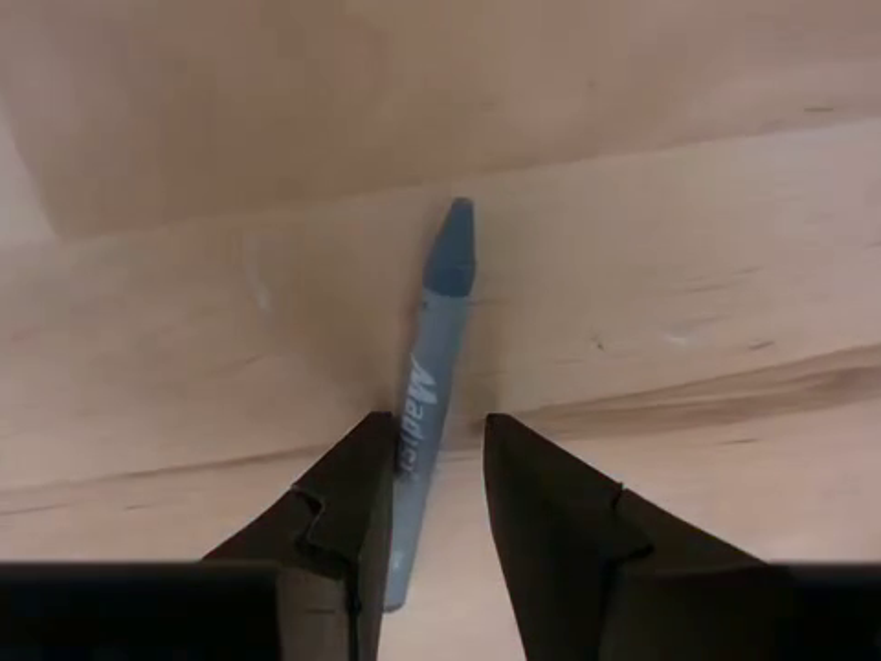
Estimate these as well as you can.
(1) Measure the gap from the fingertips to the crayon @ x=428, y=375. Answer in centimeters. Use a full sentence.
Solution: The crayon @ x=428, y=375 sits 1.4 cm from the gripper's fingertips.
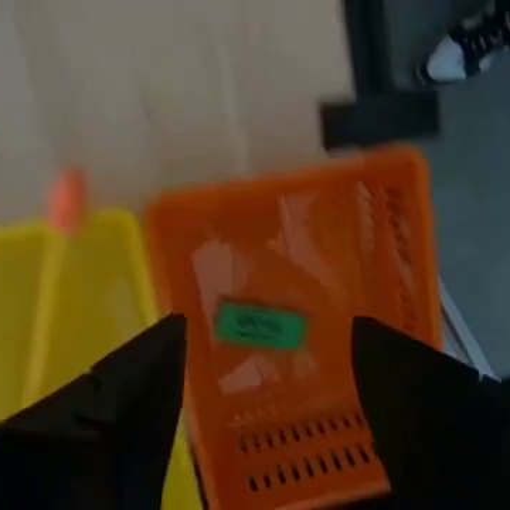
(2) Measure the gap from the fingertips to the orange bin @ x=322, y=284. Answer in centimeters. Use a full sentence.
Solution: The orange bin @ x=322, y=284 sits 14.4 cm from the gripper's fingertips.
